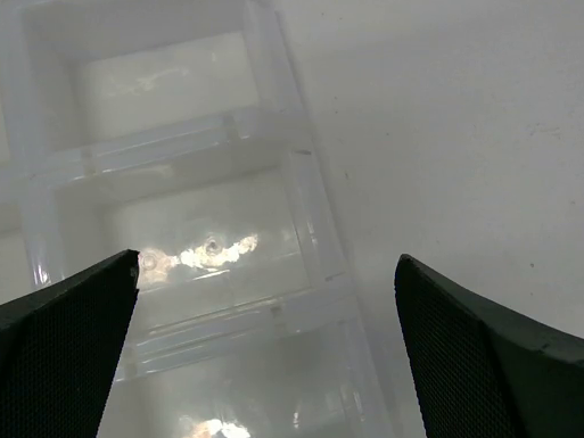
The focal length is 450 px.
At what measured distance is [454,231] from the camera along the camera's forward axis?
355 mm

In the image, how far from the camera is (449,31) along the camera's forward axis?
378 millimetres

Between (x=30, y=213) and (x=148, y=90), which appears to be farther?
(x=148, y=90)

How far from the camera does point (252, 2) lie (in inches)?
12.97

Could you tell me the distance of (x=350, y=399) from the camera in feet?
1.029

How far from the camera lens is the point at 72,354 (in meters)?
0.104

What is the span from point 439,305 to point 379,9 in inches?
13.30

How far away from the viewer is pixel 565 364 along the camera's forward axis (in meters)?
0.062

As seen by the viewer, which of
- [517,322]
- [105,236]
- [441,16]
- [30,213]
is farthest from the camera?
[441,16]

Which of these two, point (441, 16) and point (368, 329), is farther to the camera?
point (441, 16)

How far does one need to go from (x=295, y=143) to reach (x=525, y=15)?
24.9 centimetres

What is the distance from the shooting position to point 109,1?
0.959ft

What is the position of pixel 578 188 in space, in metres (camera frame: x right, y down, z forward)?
(0.235, -0.025, 0.367)

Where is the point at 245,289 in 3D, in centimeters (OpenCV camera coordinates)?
(-3.5, 5.3, 33.7)

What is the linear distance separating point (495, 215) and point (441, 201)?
0.150 ft

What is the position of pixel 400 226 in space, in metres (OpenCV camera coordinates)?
(0.085, 0.006, 0.352)

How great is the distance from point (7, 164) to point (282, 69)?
0.641ft

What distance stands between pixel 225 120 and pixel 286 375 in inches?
7.44

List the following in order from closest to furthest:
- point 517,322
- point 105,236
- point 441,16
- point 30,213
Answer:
point 517,322
point 30,213
point 105,236
point 441,16

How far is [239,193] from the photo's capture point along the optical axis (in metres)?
0.346

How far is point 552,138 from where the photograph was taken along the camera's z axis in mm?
372

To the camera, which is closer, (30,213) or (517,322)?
(517,322)

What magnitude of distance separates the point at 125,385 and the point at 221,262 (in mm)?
112
